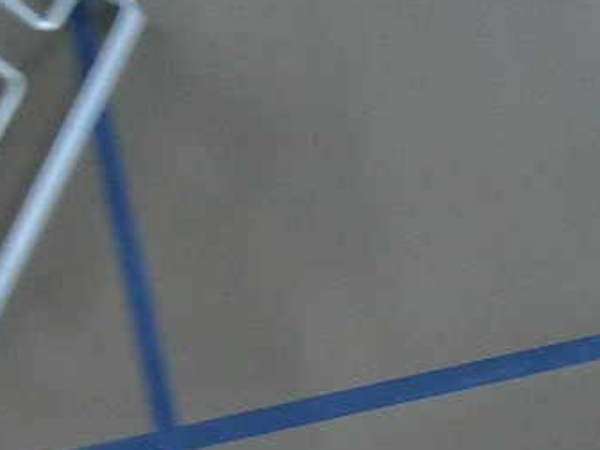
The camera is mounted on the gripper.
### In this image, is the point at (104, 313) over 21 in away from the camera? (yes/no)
no

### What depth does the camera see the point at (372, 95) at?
about 34.6 cm

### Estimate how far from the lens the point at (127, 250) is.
about 34.3 cm

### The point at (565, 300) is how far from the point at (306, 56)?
about 14.7 cm

